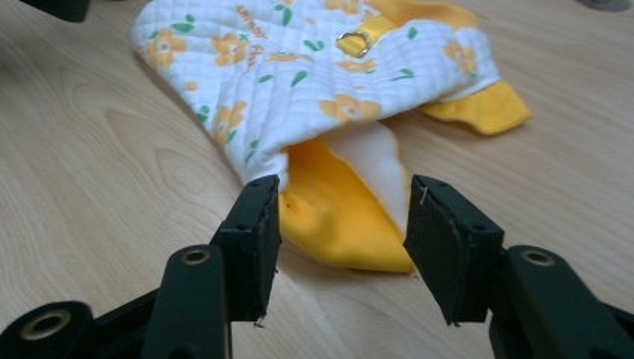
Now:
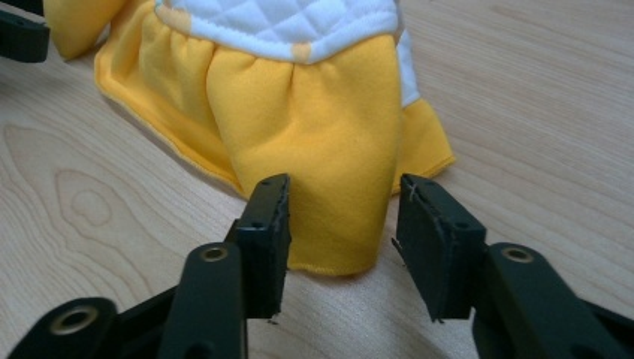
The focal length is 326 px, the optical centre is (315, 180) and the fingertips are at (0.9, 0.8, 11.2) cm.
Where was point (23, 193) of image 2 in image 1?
[129, 164]
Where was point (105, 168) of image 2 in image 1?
[197, 151]
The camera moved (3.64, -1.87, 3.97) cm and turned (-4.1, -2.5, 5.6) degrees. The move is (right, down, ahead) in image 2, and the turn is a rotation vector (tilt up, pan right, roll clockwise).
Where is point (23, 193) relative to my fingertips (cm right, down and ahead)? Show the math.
Match in image 1: (129, 164)
Lens distortion: small
Corrected for the turn = (129, 164) rotated by (4.1, 2.5, -5.6) degrees = (145, 158)
Shift in x = 145 - 23 = 122 px
Pixels from centre = 145 - 315 = -170 px
Depth = (focal length * move right - pixels from centre * move ahead) / shift = (326 * 3.64 - (-170) * 3.97) / 122 = (1186.64 - (-674.9)) / 122 = 1861.54 / 122 = 15.3 cm
Right of the camera ~ -13.9 cm
Down from the camera ~ 0.6 cm
From the fingertips = (right, down, depth) - fingertips = (-13.9, 0.6, 15.3) - (0.9, 0.8, 11.2) = (-14.8, -0.2, 4.1) cm
Between the fingers? no
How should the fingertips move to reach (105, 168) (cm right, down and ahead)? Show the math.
Match in image 1: (197, 151)
Lens distortion: small
Corrected for the turn = (197, 151) rotated by (4.1, 2.5, -5.6) degrees = (209, 139)
Shift in x = 209 - 105 = 104 px
Pixels from centre = 209 - 315 = -106 px
Depth = (focal length * move right - pixels from centre * move ahead) / shift = (326 * 3.64 - (-106) * 3.97) / 104 = (1186.64 - (-420.82)) / 104 = 1607.46 / 104 = 15.5 cm
Right of the camera = (x - centre x) * depth / focal length = (105 - 315) * 15.5 / 326 = -10.0 cm
Down from the camera = (y - centre y) * depth / focal length = (168 - 180) * 15.5 / 326 = -0.6 cm
From the fingertips = (right, down, depth) - fingertips = (-10.0, -0.6, 15.5) - (0.9, 0.8, 11.2) = (-10.9, -1.4, 4.3) cm
Between the fingers? no
